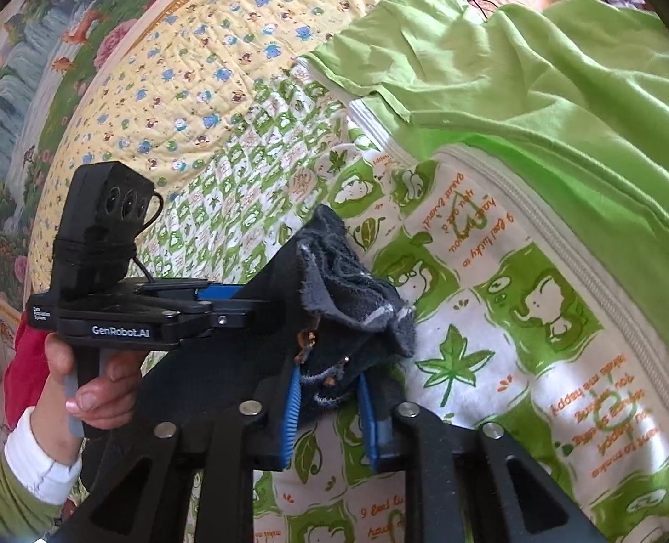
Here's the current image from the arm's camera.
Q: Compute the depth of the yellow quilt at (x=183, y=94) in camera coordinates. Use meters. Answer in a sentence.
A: Looking through the camera, the yellow quilt at (x=183, y=94) is about 0.451 meters away.
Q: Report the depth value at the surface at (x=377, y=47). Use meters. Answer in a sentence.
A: The camera is separated from the surface at (x=377, y=47) by 0.306 meters.
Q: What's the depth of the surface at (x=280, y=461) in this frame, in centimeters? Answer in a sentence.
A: The estimated depth of the surface at (x=280, y=461) from the camera is 5.9 centimeters.
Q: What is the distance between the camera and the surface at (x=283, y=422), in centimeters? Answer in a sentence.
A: The estimated depth of the surface at (x=283, y=422) from the camera is 7.1 centimeters.
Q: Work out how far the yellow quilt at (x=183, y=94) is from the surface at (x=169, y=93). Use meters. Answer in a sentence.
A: The 3D distance between the yellow quilt at (x=183, y=94) and the surface at (x=169, y=93) comes to 0.033 meters.
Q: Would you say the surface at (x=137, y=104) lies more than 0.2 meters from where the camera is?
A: Yes
